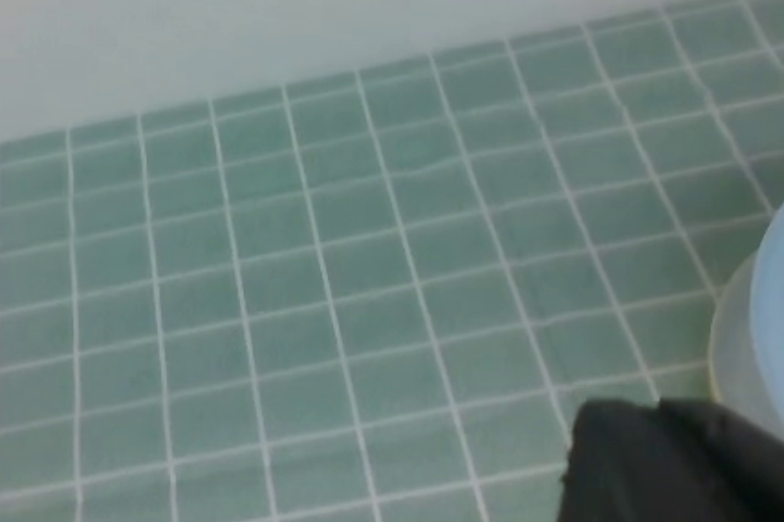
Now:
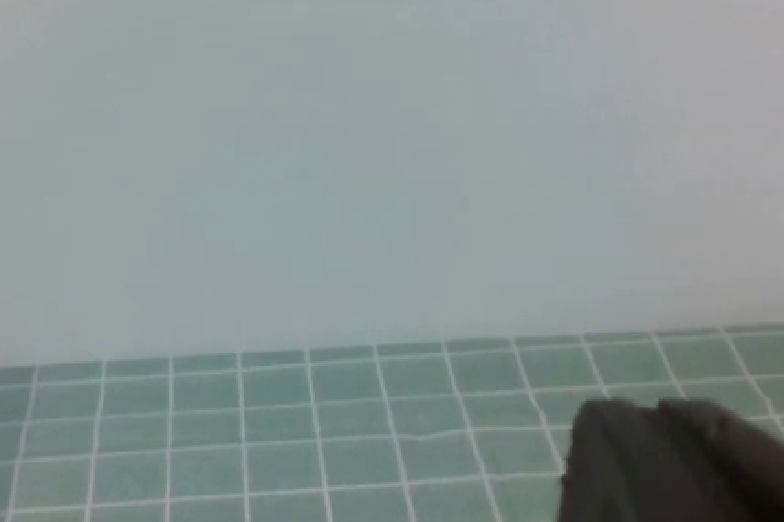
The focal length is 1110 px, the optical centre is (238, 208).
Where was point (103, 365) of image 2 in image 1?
[67, 134]
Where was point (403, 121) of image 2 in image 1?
out of view
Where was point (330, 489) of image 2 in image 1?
[323, 246]
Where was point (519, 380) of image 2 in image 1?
[516, 88]
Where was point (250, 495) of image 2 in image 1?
[240, 263]
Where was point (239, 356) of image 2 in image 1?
[211, 103]
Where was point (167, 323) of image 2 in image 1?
[127, 83]
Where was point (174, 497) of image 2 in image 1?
[162, 276]
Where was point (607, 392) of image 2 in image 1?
[612, 91]
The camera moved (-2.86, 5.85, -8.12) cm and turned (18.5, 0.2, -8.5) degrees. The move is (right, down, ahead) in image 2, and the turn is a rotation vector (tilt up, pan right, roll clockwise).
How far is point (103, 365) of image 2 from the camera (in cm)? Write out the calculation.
Match in image 1: (67, 134)
Lens distortion: small
Without the rotation = (67, 134) rotated by (-18.5, -0.2, 8.5) degrees = (44, 472)
Parallax in y = 472 - 365 = 107 px
Pixels from centre = 472 - 208 = 264 px
Depth = (focal length * move down - pixels from centre * move ahead) / parallax = (1110 * 5.85 - 264 * (-8.12)) / 107 = (6493.5 - (-2143.68)) / 107 = 8637.18 / 107 = 80.7 cm
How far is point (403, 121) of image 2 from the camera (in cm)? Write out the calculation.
Match in image 1: out of view, so can't triangulate
Depth ~ 68.8 cm
